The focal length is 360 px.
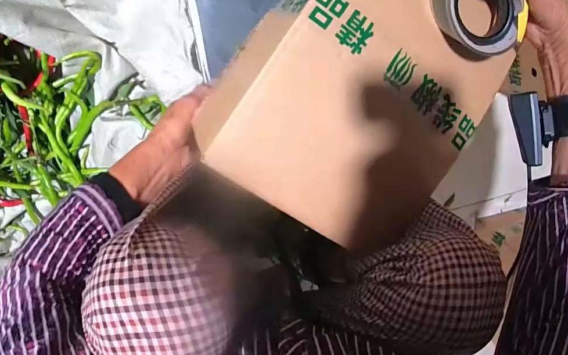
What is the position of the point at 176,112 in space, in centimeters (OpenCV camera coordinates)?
(-12.3, -7.4, 39.3)

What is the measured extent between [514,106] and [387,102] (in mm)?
134

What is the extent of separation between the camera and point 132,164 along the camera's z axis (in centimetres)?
35.6

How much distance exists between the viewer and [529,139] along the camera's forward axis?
0.935 feet

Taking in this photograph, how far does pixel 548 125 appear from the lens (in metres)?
0.268

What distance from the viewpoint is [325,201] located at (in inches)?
14.21

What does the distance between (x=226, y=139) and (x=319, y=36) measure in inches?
4.96

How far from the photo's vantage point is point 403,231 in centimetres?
39.2

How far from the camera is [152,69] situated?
50.1cm

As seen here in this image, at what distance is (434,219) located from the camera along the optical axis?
1.157ft

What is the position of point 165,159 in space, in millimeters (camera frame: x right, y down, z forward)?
(-131, -19, 382)

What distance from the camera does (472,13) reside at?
1.028 feet

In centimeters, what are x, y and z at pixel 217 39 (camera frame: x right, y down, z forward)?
(-9.0, -19.5, 47.1)

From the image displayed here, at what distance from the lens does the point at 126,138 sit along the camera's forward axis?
554mm
